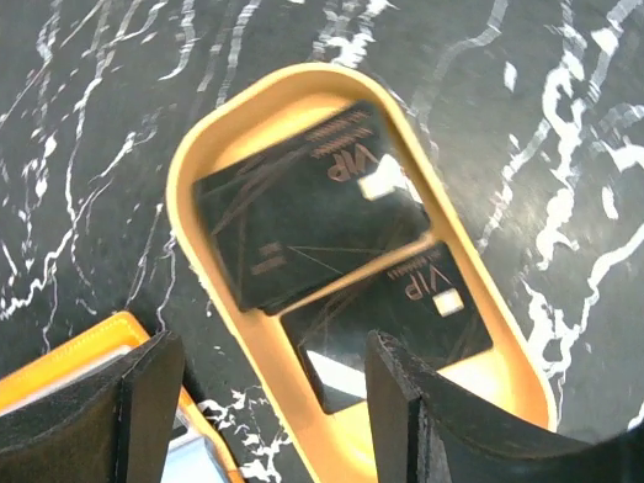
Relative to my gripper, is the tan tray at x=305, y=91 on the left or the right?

Right.

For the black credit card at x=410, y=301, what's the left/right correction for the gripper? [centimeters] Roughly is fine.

Right by 6 centimeters.

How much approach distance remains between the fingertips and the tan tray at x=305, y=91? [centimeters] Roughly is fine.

12 centimeters.

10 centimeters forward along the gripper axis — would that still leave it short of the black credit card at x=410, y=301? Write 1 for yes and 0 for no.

0

